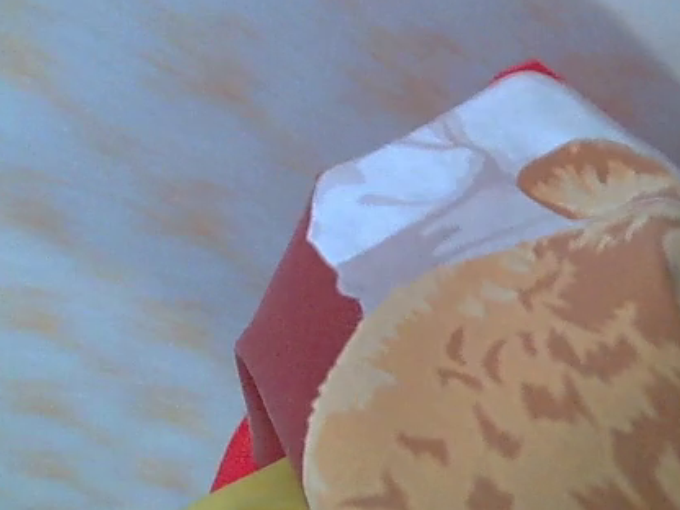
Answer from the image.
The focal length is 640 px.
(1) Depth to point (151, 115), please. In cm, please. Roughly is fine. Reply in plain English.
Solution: In camera coordinates, point (151, 115) has a depth of 32cm.
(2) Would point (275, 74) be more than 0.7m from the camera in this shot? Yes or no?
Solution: No
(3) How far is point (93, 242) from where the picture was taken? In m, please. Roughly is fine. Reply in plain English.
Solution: The camera sees point (93, 242) at a depth of 0.38m.
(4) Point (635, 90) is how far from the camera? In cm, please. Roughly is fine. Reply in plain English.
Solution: From where the picture was taken, point (635, 90) is about 30cm away.
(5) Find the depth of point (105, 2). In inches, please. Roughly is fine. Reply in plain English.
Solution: Along the camera's viewing axis, point (105, 2) is 11in out.
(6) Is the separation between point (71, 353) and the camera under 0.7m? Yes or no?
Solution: Yes
